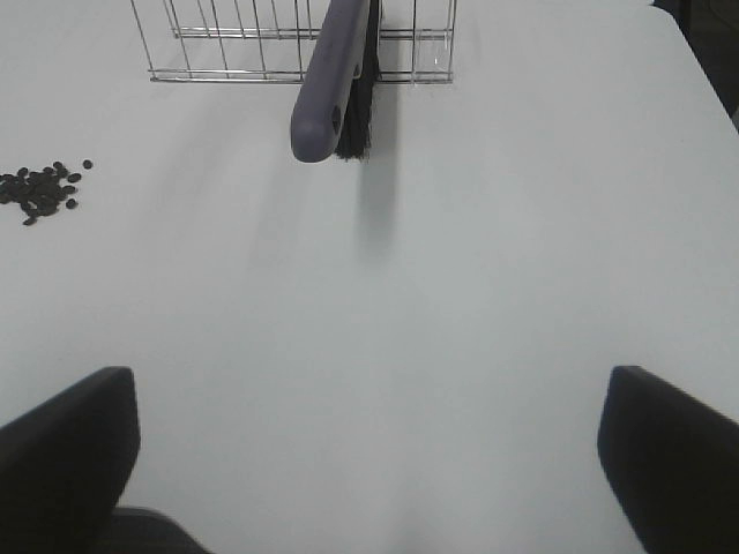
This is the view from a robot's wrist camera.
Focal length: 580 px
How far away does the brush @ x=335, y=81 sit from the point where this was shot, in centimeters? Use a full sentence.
Looking through the camera, the brush @ x=335, y=81 is about 36.4 centimeters away.
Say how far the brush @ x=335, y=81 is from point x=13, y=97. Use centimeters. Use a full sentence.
The Euclidean distance from the brush @ x=335, y=81 to point x=13, y=97 measures 37.0 centimeters.
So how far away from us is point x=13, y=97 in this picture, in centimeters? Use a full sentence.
The depth of point x=13, y=97 is 55.2 centimeters.
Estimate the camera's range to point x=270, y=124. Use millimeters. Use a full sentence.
The z-distance from the camera to point x=270, y=124 is 529 millimeters.
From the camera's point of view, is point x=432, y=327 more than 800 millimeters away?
No
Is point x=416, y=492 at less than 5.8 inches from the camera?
No
